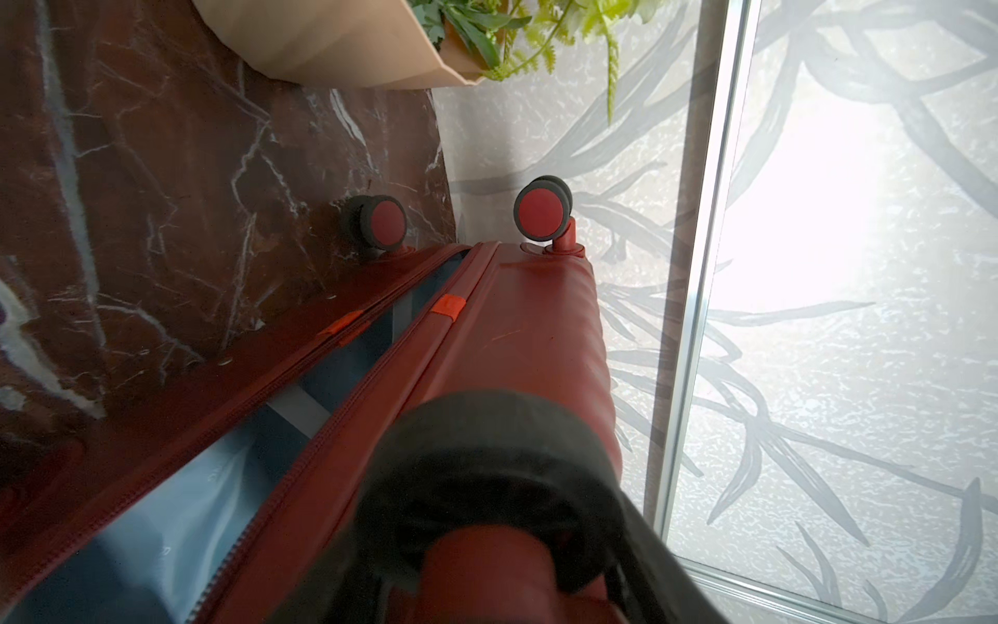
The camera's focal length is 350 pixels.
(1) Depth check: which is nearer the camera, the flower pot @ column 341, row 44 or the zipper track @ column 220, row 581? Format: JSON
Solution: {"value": "zipper track"}
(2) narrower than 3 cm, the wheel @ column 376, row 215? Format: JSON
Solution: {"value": false}
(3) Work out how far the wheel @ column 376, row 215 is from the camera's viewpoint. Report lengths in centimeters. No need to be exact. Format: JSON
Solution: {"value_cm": 39}
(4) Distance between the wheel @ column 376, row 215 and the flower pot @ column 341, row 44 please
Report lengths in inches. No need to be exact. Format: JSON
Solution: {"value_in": 7}
